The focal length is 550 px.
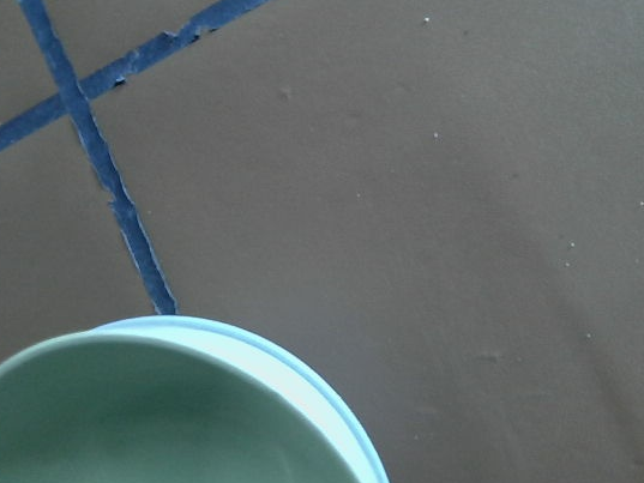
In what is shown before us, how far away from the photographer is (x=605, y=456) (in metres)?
0.200

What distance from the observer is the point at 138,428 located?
19.3 cm

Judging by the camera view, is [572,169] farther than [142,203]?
No

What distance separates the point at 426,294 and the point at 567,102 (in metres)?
0.086

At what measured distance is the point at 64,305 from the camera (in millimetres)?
229

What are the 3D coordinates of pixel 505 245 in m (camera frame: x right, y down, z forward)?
(0.067, 0.001, 0.205)

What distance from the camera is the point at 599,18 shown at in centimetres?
20.1

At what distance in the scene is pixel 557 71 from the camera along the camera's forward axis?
0.666ft

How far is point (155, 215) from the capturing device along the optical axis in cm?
22.4

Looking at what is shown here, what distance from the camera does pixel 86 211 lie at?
22.8 centimetres

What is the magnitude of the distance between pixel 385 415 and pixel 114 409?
0.098 metres

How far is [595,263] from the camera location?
201 mm

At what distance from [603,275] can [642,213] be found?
2.5cm

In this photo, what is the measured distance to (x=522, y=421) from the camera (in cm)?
20.4

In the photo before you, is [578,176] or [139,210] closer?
[578,176]

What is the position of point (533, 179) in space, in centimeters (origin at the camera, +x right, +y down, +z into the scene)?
(7.7, -2.3, 20.4)

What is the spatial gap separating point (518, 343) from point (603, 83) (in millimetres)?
99

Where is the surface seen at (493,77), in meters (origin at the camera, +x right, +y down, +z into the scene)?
(0.063, -0.061, 0.206)

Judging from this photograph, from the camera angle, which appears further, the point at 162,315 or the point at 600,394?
the point at 162,315

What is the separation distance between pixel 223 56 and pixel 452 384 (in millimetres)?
155

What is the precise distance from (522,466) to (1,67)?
0.263 m
